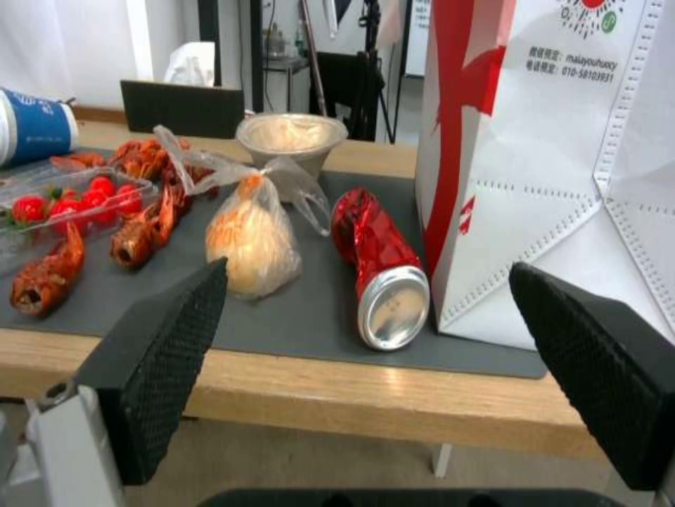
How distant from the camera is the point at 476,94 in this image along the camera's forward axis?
23.7 centimetres

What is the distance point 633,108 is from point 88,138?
853 millimetres

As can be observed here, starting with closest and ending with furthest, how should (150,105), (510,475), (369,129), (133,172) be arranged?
(133,172) < (150,105) < (510,475) < (369,129)

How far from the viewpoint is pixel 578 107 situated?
0.227 m

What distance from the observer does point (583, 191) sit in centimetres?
24.7

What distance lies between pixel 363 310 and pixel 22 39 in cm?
105.5

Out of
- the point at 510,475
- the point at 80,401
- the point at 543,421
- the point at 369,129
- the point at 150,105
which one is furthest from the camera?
the point at 369,129

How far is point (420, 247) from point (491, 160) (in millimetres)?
176

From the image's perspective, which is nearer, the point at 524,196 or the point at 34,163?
the point at 524,196

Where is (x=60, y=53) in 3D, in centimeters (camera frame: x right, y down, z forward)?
(-68.6, -36.6, 82.2)

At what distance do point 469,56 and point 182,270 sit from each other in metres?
0.293

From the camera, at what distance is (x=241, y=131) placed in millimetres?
494

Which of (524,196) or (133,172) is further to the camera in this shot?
(133,172)

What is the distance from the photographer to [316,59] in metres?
2.518

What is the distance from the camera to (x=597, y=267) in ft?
0.867

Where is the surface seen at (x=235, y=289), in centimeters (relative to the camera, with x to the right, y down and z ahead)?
(-9.6, 2.5, 30.9)

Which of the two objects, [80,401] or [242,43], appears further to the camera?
[242,43]

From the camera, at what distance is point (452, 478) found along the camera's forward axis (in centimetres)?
106.3

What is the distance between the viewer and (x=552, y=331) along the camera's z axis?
0.100 metres

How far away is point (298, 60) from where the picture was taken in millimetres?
2187

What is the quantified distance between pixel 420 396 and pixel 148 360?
200 millimetres

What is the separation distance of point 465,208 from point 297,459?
3.306ft

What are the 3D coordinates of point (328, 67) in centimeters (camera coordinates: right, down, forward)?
(-9.9, -107.3, 262.7)
